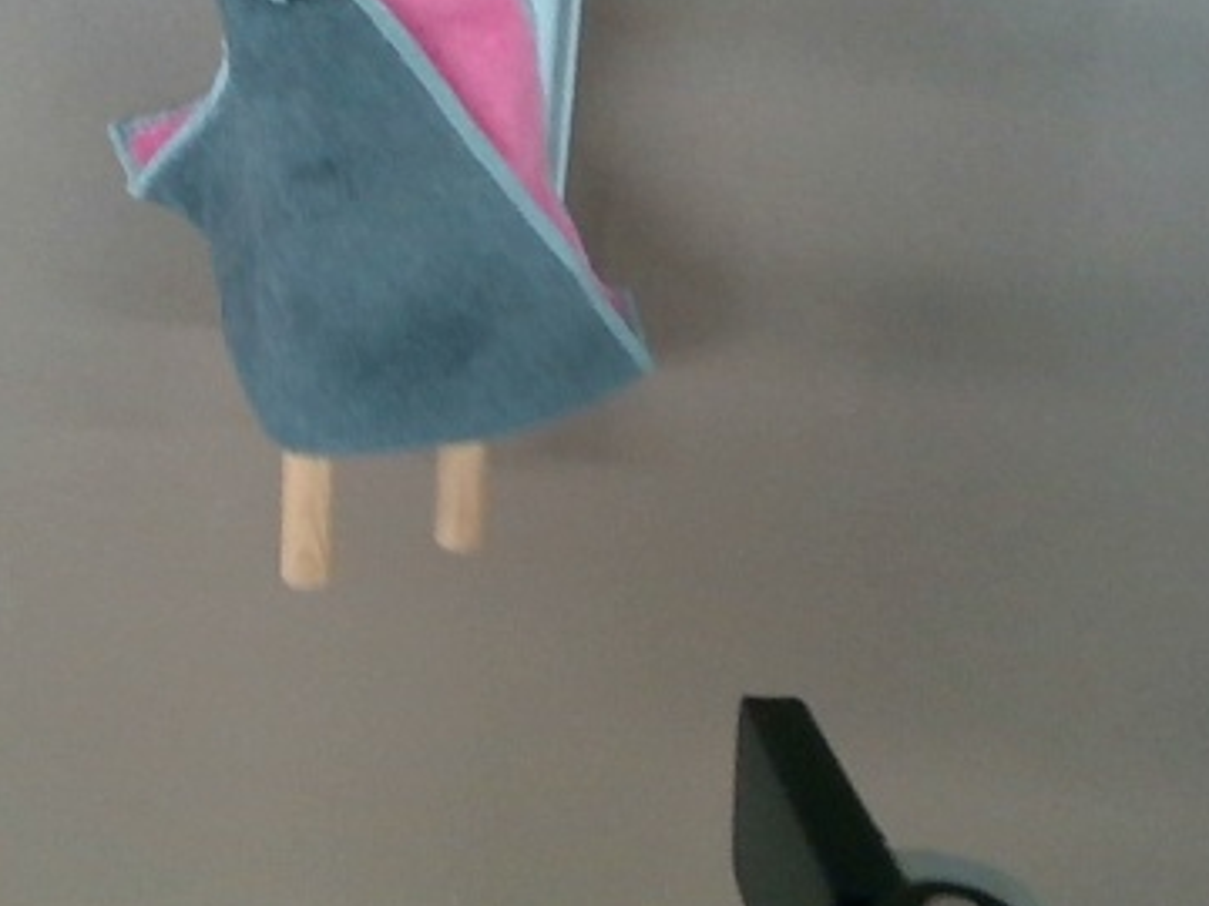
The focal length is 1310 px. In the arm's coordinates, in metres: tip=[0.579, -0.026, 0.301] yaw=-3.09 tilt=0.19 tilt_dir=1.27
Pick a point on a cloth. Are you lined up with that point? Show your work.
Cloth: at (414, 296)
Going straight down, the gripper lands at: (441, 325)
Gap right in the picture ≈ -0.007 m
Gap up in the picture ≈ 0.008 m
Picture right, in the arm's axes = (cos(yaw), sin(yaw)) = (cos(-3.09), sin(-3.09)) = (-0.999, -0.052)
Picture up, in the arm's axes = (-sin(yaw), cos(yaw)) = (0.052, -0.999)
Move = gap right × picture right + gap up × picture up = -0.007 × (-0.999, -0.052) + 0.008 × (0.052, -0.999) = (0.007, -0.008) m
Target = tip + move = (0.579, -0.026) + (0.007, -0.008) = (0.586, -0.034) m
Length of the move = √(0.007² + (-0.008)²) = 0.011 m
Lined up (within 0.02 m)? 0.011 < 0.02, so yes
